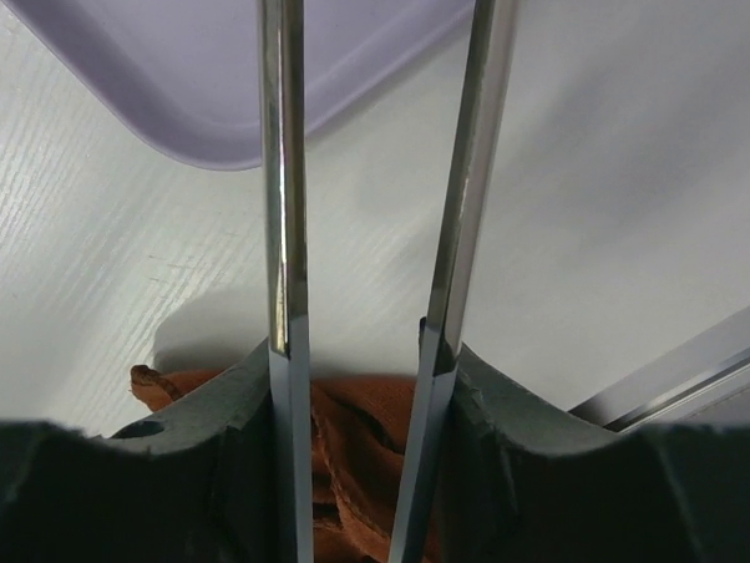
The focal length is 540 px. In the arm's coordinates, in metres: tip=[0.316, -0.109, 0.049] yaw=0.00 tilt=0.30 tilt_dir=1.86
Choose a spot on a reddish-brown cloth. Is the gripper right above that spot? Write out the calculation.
Reddish-brown cloth: at (360, 406)
Where the gripper would land: (374, 245)
Offset right in the picture ≈ -0.003 m
Offset up in the picture ≈ -0.065 m
Picture right, in the arm's axes = (cos(yaw), sin(yaw)) = (cos(0.00), sin(0.00)) = (1.000, 0.000)
Picture up, in the arm's axes = (-sin(yaw), cos(yaw)) = (0.000, 1.000)
Move = offset right × picture right + offset up × picture up = -0.003 × (1.000, 0.000) + (-0.065) × (0.000, 1.000) = (-0.003, -0.065) m
Target = tip + move = (0.316, -0.109) + (-0.003, -0.065) = (0.313, -0.174) m
Length of the move = √((-0.003)² + (-0.065)²) = 0.065 m
Lined up (within 0.02 m)? 0.065 ≥ 0.02, so no
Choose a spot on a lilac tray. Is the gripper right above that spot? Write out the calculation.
Lilac tray: at (147, 26)
Where the gripper would land: (374, 245)
Offset right in the picture ≈ -0.063 m
Offset up in the picture ≈ 0.069 m
Picture right, in the arm's axes = (cos(yaw), sin(yaw)) = (cos(0.00), sin(0.00)) = (1.000, 0.000)
Picture up, in the arm's axes = (-sin(yaw), cos(yaw)) = (0.000, 1.000)
Move = offset right × picture right + offset up × picture up = -0.063 × (1.000, 0.000) + 0.069 × (0.000, 1.000) = (-0.063, 0.069) m
Target = tip + move = (0.316, -0.109) + (-0.063, 0.069) = (0.253, -0.040) m
Length of the move = √((-0.063)² + 0.069²) = 0.093 m
Lined up (within 0.02 m)? 0.093 ≥ 0.02, so no
